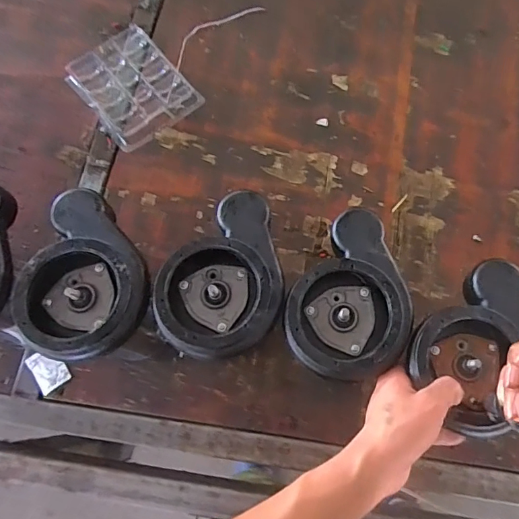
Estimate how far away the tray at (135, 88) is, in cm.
68.7
